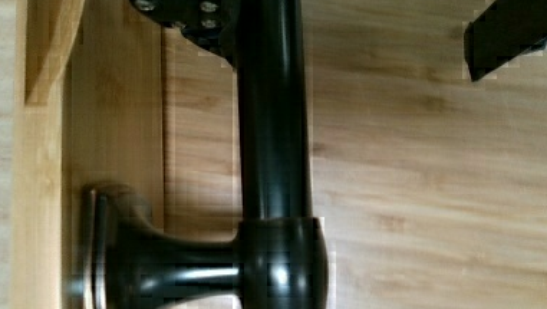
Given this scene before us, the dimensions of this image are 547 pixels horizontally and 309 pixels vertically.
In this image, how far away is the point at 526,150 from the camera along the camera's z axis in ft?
0.694

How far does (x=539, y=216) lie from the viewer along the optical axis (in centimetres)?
20.7

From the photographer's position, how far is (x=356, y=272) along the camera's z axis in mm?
205

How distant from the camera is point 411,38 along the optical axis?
0.719ft

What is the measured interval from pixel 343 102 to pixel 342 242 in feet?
0.218

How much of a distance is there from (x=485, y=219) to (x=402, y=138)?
0.053 m

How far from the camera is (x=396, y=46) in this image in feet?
0.717

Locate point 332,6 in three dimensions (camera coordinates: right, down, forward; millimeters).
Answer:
(29, -74, 221)

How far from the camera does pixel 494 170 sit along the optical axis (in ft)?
0.691

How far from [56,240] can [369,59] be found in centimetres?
16.6

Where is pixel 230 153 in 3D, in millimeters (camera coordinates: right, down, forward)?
(-21, -1, 211)

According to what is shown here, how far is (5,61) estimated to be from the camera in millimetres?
224

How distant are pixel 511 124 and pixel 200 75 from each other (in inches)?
5.95

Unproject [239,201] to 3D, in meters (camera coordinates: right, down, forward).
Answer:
(-0.016, 0.022, 0.208)

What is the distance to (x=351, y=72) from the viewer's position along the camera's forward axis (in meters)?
0.217

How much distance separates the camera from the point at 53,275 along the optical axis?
9.9 centimetres

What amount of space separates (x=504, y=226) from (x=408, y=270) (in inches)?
1.94
